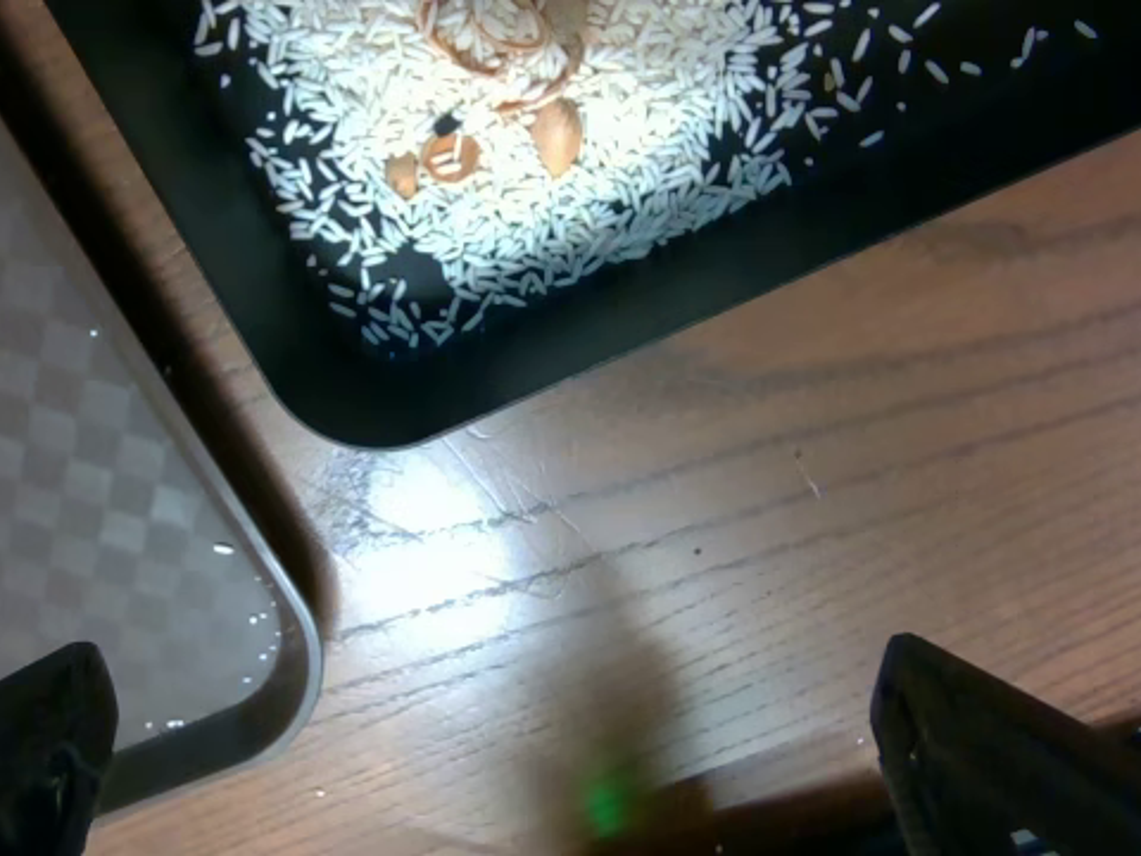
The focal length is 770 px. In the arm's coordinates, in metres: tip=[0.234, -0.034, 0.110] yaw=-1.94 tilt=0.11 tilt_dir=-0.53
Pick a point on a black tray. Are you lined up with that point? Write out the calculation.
Black tray: pixel (968, 141)
Spot straight below the gripper: (472, 409)
Error right in the picture ≈ 0.114 m
Error up in the picture ≈ 0.070 m
Picture right, in the arm's axes = (cos(yaw), sin(yaw)) = (cos(-1.94), sin(-1.94)) = (-0.361, -0.933)
Picture up, in the arm's axes = (-sin(yaw), cos(yaw)) = (0.933, -0.361)
Move = error right * picture right + error up * picture up = 0.114 * (-0.361, -0.933) + 0.070 * (0.933, -0.361) = (0.024, -0.132) m
New position = tip + move = (0.234, -0.034) + (0.024, -0.132) = (0.258, -0.166) m
Length of the move = sqrt(0.024^2 + (-0.132)^2) = 0.134 m
Lined up (within 0.02 m)? 0.134 >= 0.02, so no
